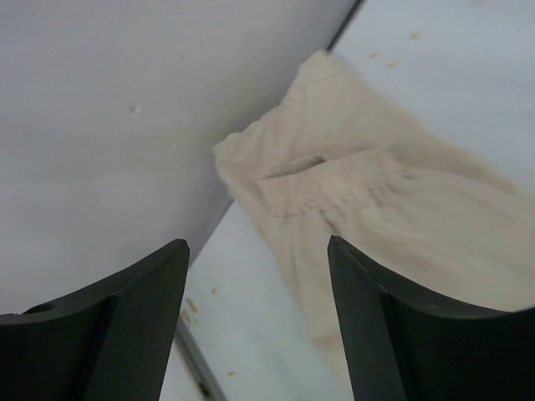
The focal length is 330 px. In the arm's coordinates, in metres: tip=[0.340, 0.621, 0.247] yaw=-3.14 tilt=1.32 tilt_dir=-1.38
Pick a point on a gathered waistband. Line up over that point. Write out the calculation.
Gathered waistband: pixel (334, 188)
Spot straight below the gripper: (404, 290)
Offset right in the picture: about -0.033 m
Offset up in the picture: about 0.092 m
Picture right, in the arm's axes = (cos(yaw), sin(yaw)) = (cos(-3.14), sin(-3.14)) = (-1.000, -0.002)
Picture up, in the arm's axes = (-sin(yaw), cos(yaw)) = (0.002, -1.000)
Move = offset right * picture right + offset up * picture up = -0.033 * (-1.000, -0.002) + 0.092 * (0.002, -1.000) = (0.033, -0.092) m
New position = tip + move = (0.340, 0.621) + (0.033, -0.092) = (0.373, 0.529) m
Distance to move = sqrt(0.033^2 + (-0.092)^2) = 0.098 m
Already lined up (within 0.02 m)? 0.098 >= 0.02, so no
